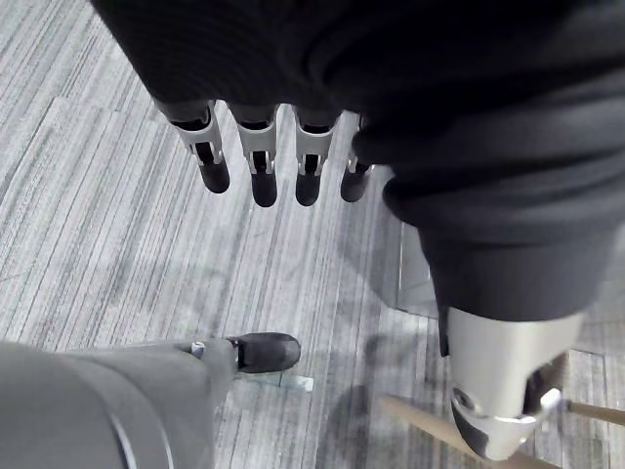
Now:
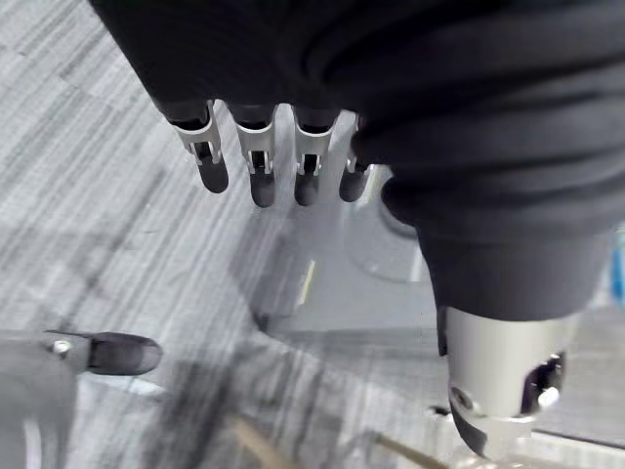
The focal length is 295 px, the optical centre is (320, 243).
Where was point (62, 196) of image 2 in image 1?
[181, 223]
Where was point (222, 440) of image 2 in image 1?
[383, 424]
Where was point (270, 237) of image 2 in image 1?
[370, 209]
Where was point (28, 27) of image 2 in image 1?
[112, 89]
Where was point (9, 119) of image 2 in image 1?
[123, 171]
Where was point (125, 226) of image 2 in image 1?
[236, 235]
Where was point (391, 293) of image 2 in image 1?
hidden
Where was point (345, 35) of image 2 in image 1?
on the gripper
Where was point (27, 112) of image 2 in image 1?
[135, 160]
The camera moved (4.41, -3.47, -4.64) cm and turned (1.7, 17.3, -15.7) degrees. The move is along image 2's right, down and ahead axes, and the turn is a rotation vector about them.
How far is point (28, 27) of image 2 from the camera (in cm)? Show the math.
In image 1: (112, 89)
Lens distortion: too large to triangulate
Depth ~ 54.0 cm
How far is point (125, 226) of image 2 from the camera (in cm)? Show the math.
In image 1: (236, 235)
Lens distortion: small
With the camera's turn undone = (236, 235) rotated by (-1.7, -17.3, 15.7) degrees = (134, 204)
Parallax in y = 204 - 226 = -22 px
Pixels from centre = 204 - 243 = -39 px
Depth = (focal length * move down - pixels from centre * move ahead) / parallax = (295 * (-3.47) - (-39) * (-4.64)) / (-22) = (-1023.65 - 180.96) / (-22) = -1204.61 / (-22) = 54.8 cm
